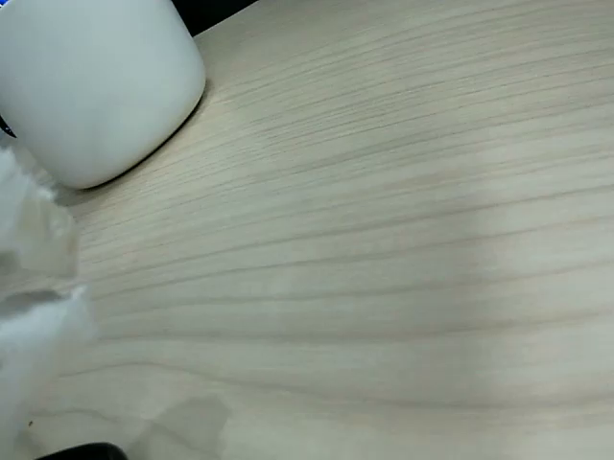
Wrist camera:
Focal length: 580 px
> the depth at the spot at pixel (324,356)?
The spot at pixel (324,356) sits about 9.4 cm away.
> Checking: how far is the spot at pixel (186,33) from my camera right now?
Its depth is about 20.1 cm.
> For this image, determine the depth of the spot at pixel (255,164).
Roughly 15.5 cm from the viewpoint.
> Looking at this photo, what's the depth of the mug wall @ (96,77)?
It's about 16.8 cm away.
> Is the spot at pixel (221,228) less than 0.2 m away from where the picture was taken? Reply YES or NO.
YES
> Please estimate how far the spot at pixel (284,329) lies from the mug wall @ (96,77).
Somewhere around 11.9 cm.
